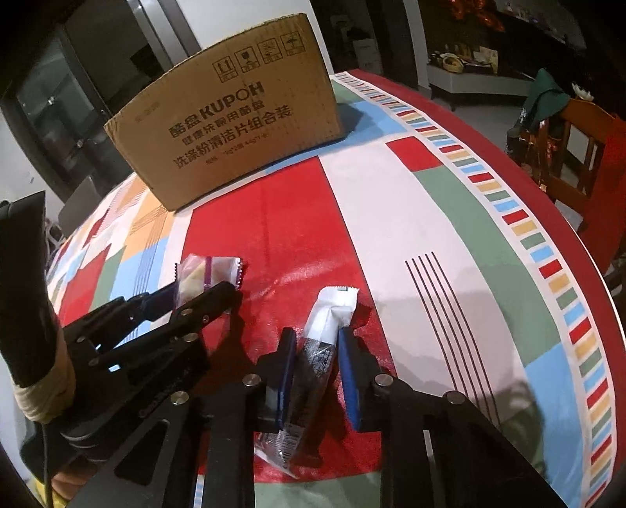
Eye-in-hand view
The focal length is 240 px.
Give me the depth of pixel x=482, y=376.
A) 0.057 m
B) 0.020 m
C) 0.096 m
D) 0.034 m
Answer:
C
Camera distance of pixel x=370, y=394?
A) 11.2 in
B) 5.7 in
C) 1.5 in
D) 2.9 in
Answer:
D
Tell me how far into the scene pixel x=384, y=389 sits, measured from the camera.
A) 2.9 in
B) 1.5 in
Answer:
A
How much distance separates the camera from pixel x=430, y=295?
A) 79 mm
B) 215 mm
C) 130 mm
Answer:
C
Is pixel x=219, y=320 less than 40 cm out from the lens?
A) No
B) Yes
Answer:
B
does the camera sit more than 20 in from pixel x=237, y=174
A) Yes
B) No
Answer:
B
